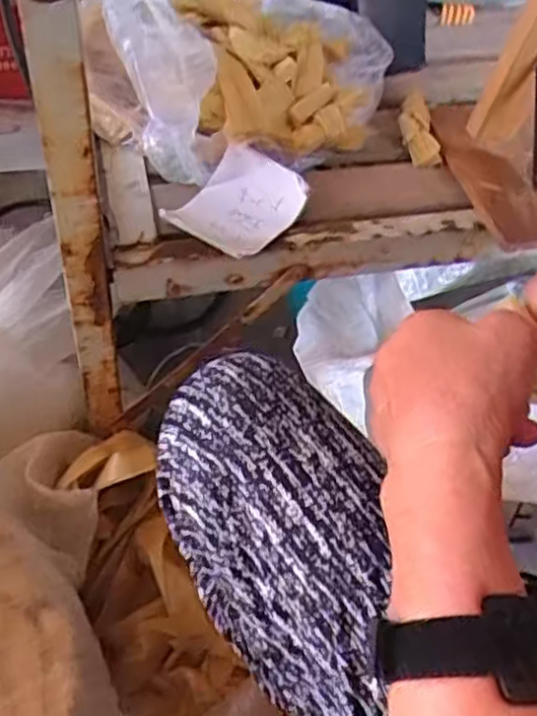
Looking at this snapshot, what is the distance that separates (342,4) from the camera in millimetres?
660

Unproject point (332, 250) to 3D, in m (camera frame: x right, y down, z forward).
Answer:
(0.048, -0.080, 0.552)

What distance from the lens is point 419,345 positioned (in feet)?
1.129

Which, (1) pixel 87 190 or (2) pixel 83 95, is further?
(1) pixel 87 190

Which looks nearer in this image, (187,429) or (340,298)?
(187,429)

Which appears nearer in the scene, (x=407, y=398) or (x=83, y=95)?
(x=407, y=398)

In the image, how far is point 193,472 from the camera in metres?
0.414

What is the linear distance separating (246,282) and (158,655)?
1.055ft

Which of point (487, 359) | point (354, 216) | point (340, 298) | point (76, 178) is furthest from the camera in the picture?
point (340, 298)

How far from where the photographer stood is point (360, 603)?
36.8 cm

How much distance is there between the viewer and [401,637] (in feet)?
0.925

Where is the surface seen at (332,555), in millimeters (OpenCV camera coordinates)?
(32, 99, 376)

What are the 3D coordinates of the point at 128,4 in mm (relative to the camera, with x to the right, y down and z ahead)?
(-110, -277, 568)

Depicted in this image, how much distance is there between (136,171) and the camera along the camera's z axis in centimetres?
58.5

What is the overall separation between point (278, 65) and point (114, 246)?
21.7 cm

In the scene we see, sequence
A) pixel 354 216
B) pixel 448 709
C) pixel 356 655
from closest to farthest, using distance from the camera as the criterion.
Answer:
pixel 448 709, pixel 356 655, pixel 354 216

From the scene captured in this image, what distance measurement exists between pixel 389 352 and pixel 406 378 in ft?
0.071

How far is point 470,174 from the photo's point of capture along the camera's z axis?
58.7cm

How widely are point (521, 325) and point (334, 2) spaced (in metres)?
0.454

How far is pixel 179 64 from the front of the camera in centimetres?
56.2

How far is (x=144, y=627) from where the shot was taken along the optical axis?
24.44 inches

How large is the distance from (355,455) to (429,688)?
0.155 m

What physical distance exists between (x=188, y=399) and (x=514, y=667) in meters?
0.224
